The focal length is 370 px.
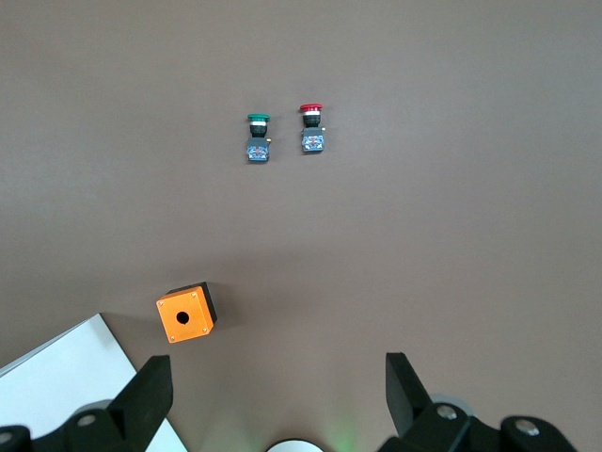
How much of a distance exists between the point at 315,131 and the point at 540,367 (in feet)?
2.025

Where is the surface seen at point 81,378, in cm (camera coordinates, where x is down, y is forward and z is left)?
(23.4, 55.9, 34.4)

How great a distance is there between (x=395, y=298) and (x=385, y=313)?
0.033m

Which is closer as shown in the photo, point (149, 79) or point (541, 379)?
point (149, 79)

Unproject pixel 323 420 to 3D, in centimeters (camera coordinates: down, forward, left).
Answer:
(37.7, 70.8, -3.9)

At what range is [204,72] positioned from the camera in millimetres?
625

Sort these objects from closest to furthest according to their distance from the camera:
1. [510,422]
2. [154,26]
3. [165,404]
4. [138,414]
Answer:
[510,422]
[138,414]
[165,404]
[154,26]

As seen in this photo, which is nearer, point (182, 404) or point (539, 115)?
point (539, 115)

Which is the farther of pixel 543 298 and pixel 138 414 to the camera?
pixel 543 298

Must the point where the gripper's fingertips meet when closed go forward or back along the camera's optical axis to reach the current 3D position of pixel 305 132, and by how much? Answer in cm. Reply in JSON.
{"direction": "forward", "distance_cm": 44.7}

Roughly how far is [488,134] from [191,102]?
20.64 inches

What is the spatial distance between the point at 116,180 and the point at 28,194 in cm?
16.4

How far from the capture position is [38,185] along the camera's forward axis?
651mm

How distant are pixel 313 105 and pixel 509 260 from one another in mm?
451

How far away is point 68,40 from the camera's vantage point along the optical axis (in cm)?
61.9

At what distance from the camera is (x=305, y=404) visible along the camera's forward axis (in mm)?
704

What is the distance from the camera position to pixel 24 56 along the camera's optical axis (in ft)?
2.043

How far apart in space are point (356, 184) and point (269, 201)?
0.159 m

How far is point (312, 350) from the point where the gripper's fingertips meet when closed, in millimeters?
554

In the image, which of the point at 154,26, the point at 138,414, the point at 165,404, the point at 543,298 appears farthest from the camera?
the point at 543,298

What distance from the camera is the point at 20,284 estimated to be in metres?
0.674

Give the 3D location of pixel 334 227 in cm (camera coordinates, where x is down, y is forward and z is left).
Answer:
(0.0, 65.9, -5.7)

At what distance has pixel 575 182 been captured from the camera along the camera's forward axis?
647 millimetres

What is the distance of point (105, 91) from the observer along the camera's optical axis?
63.0 cm

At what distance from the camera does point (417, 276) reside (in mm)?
670

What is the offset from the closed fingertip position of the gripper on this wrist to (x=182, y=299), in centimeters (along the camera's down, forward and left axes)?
(6.2, 44.8, 19.1)

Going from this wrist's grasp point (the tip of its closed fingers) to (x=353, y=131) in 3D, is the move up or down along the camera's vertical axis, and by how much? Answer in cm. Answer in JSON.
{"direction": "up", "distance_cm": 22.8}
